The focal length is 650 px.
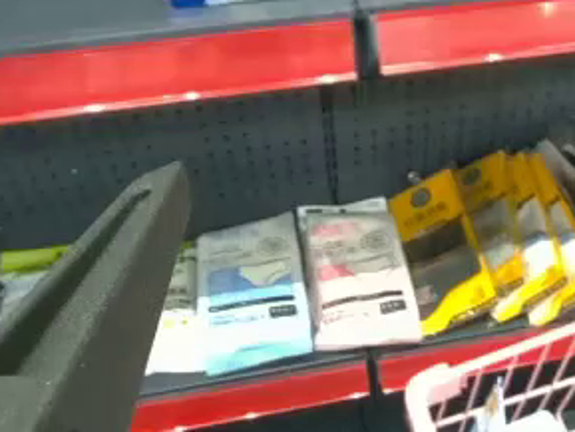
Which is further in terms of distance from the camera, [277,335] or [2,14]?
[277,335]

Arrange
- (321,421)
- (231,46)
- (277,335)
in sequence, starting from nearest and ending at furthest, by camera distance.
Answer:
(231,46), (277,335), (321,421)

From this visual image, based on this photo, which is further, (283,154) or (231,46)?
(283,154)

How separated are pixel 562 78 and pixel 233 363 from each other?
1.801 ft

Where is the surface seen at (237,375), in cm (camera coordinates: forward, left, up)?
(73.1, 5.3, -17.7)

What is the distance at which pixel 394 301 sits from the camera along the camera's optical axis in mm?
709

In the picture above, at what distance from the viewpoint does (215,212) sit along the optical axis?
0.909 meters

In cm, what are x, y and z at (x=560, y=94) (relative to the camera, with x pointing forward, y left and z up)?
(82.6, -36.8, 16.4)

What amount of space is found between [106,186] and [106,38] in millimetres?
460

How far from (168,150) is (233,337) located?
0.851 feet

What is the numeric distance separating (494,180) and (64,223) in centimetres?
57.4

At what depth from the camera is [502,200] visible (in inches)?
31.71

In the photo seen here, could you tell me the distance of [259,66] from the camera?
43.8 centimetres

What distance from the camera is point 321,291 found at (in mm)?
725

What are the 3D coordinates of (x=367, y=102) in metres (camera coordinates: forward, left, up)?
(0.808, -0.102, 0.143)

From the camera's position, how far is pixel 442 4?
0.422m

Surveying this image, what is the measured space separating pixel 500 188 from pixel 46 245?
24.07 inches

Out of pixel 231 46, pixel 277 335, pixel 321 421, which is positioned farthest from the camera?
pixel 321 421

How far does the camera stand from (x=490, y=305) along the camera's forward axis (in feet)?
2.385

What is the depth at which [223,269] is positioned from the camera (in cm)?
75.9

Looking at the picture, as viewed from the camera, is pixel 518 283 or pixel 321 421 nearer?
pixel 518 283

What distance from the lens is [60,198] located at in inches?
34.48

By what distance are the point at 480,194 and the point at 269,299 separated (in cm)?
31.4
